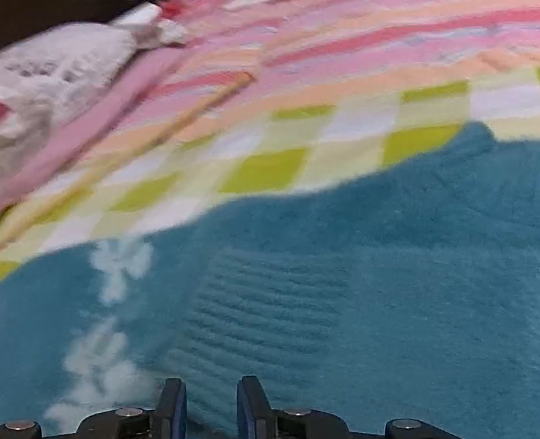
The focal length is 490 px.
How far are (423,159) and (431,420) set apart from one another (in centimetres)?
13.8

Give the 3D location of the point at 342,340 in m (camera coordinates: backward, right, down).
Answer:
(-0.180, 0.027, 0.044)

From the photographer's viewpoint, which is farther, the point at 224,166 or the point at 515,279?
the point at 224,166

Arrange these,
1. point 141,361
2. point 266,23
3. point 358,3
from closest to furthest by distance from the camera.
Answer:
1. point 141,361
2. point 358,3
3. point 266,23

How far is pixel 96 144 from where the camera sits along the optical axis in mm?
593

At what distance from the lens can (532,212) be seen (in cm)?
19.9

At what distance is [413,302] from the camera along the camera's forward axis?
0.602 ft

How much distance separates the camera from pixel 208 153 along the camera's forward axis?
411 millimetres

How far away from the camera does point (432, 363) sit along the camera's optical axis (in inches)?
6.36

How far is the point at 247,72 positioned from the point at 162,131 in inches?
5.53

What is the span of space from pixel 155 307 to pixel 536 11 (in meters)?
0.474

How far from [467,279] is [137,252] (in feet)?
0.601

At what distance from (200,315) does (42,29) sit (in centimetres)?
105.5

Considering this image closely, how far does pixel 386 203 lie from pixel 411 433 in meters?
0.158

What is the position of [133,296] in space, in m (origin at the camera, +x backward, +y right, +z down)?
(-0.250, -0.070, 0.039)

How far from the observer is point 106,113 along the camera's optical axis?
0.621 metres

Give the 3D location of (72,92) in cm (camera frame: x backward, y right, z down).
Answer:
(-60.9, -25.4, -17.2)

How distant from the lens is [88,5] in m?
1.133

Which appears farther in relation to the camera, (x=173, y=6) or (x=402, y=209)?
(x=173, y=6)

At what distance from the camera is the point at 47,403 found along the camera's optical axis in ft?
0.667

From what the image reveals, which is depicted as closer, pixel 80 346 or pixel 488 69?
pixel 80 346

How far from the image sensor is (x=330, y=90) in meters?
0.439

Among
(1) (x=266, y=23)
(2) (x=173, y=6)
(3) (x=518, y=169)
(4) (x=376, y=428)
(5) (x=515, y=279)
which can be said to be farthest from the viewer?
(2) (x=173, y=6)
